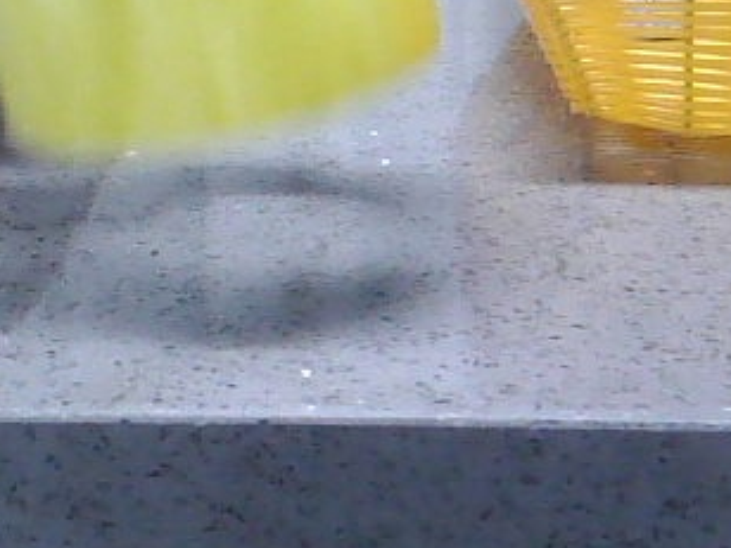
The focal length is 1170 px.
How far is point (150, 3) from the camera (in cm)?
22.9
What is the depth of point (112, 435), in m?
0.253
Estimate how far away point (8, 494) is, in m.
0.260
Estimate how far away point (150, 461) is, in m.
0.255
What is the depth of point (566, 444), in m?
0.251
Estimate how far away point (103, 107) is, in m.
0.240
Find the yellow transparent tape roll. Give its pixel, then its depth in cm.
(153, 29), 23.2 cm
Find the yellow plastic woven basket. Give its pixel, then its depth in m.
(729, 41), 0.347 m
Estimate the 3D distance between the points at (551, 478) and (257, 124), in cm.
10.0
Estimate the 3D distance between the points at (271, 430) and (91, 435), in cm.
3.9
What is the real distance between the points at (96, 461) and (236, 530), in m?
0.035
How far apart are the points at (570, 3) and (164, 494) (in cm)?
18.6
